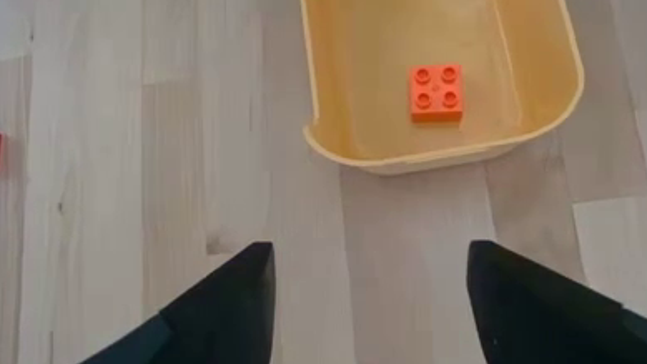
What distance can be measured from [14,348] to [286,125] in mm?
250

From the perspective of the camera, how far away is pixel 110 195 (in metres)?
0.392

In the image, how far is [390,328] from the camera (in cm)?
33.5

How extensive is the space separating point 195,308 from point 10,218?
1.296 feet

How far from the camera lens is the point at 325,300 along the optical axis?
347 millimetres

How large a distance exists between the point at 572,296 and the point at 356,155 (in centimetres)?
28.1

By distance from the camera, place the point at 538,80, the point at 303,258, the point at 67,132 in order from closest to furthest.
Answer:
the point at 538,80 → the point at 303,258 → the point at 67,132

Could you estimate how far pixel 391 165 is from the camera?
27.9 centimetres

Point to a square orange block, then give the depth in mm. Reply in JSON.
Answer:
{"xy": [438, 92], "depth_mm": 340}

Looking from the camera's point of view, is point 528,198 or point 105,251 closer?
point 528,198

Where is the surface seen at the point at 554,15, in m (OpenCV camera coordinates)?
(0.123, -0.088, 0.281)

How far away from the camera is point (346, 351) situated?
33.8 cm

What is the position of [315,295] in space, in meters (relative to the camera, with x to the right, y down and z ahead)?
(-0.005, 0.073, 0.349)

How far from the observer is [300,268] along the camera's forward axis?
354 millimetres

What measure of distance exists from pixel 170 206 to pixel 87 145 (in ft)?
0.282

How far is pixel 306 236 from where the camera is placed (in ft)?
1.174

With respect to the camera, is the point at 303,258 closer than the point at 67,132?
Yes

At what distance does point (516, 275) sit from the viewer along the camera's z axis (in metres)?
0.086
